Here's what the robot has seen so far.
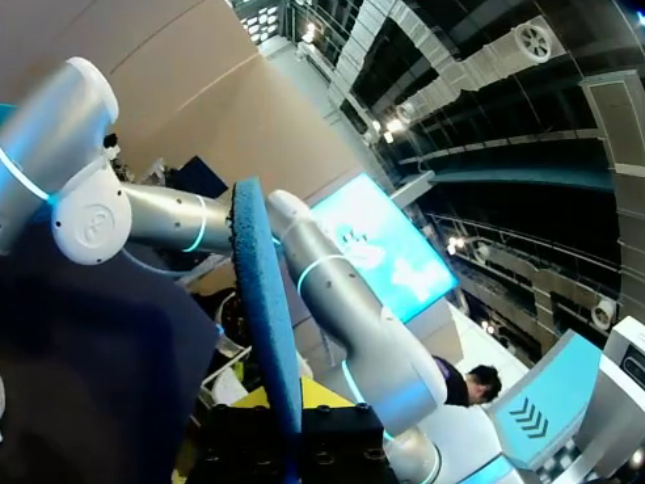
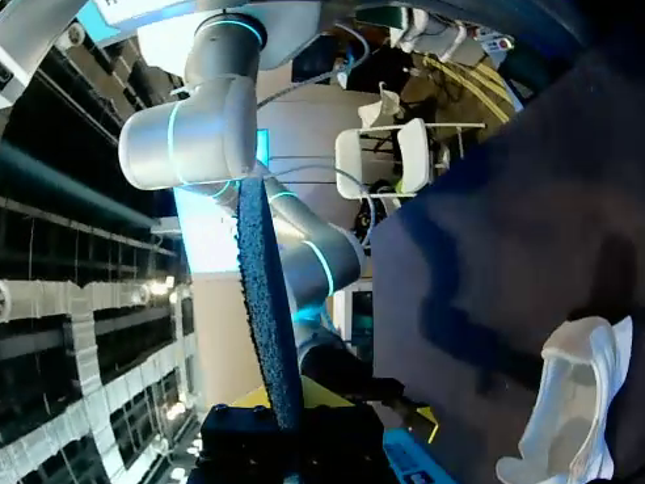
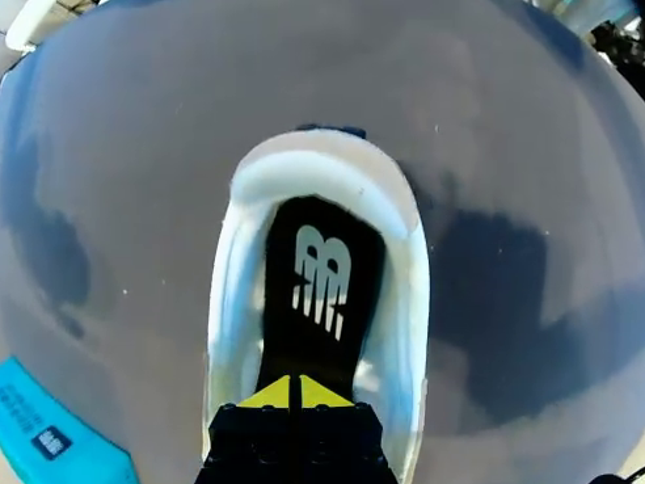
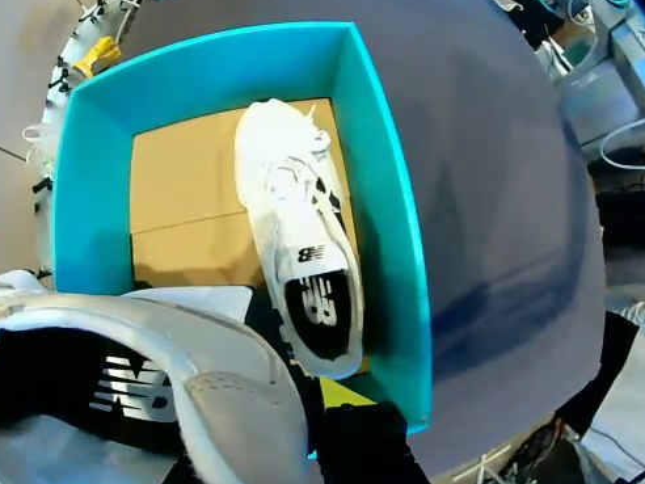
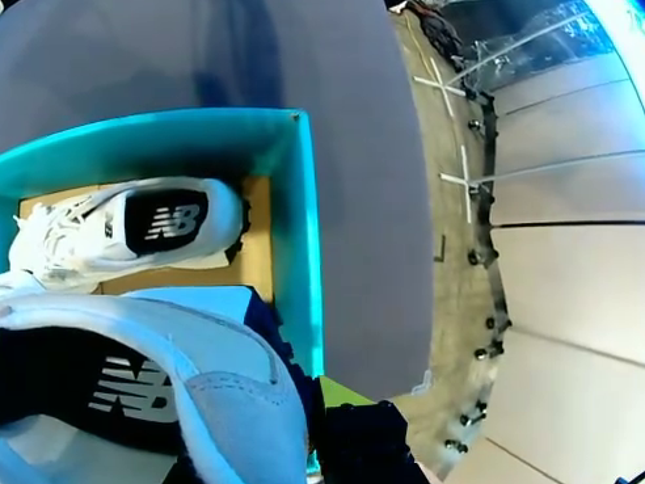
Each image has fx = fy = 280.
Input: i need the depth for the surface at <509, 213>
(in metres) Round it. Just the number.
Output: 1.3
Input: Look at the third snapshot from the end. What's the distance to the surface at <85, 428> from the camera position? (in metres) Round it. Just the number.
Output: 0.2
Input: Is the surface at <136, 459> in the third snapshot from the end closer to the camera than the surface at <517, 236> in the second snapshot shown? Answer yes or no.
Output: yes
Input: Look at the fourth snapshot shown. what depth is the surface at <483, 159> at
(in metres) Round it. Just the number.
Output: 0.4
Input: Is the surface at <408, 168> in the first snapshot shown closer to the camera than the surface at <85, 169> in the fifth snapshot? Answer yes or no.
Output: no
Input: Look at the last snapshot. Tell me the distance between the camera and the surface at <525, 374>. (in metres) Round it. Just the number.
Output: 1.2
